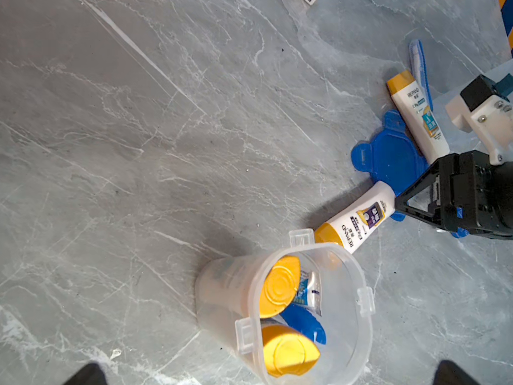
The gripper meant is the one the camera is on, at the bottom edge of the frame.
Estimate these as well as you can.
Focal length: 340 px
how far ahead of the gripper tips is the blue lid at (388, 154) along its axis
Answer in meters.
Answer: approx. 0.333 meters
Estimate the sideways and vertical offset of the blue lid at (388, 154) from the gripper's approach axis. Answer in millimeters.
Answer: right by 148 millimeters and down by 66 millimeters
